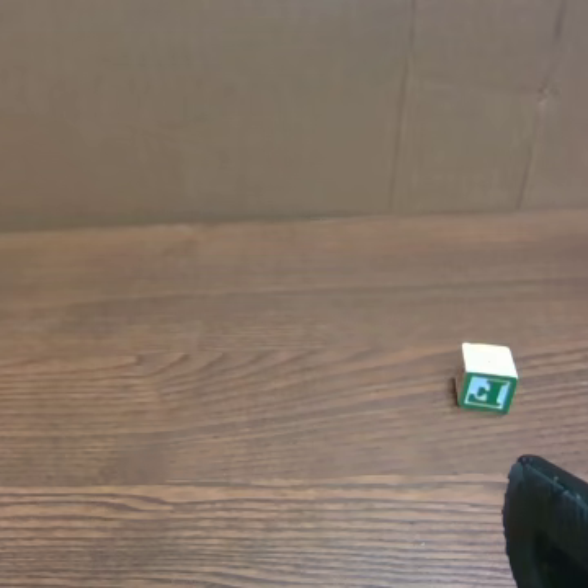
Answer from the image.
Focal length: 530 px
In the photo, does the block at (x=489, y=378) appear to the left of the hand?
No

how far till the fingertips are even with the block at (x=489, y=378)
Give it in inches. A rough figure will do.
8 in in the pointing direction.

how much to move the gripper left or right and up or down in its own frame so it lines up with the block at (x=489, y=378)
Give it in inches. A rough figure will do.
It's 6 in right and 4 in down.

